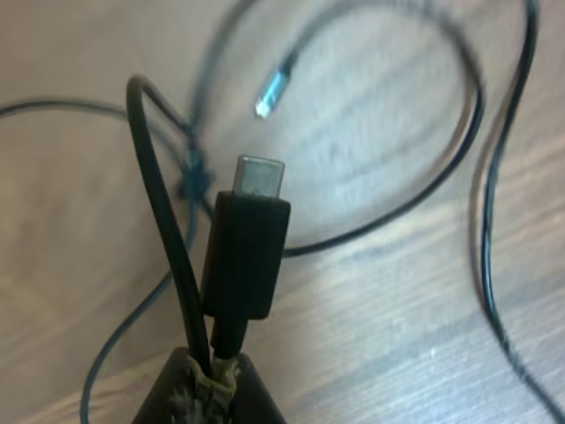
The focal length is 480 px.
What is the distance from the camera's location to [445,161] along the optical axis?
12.19 inches

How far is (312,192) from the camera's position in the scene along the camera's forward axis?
31.0 centimetres

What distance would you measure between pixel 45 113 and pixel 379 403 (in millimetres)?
289

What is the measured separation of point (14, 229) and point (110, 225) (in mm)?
68

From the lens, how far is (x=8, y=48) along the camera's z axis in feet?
0.98

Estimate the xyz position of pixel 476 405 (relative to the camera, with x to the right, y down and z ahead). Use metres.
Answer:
(0.120, 0.121, 0.321)

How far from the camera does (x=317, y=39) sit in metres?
0.30

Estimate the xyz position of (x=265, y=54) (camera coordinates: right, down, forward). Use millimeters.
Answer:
(-11, -99, 303)

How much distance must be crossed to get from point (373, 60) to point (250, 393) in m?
0.27

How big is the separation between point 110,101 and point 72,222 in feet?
0.28

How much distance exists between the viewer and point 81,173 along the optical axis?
1.003 feet

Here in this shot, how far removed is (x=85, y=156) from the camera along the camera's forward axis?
305mm

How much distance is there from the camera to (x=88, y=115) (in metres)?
0.30

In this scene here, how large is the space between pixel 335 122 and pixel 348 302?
0.11 metres

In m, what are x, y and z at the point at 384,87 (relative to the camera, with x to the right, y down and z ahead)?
(0.061, -0.077, 0.306)

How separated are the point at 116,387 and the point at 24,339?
0.236 feet

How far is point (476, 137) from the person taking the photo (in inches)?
12.17

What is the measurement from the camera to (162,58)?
0.30m
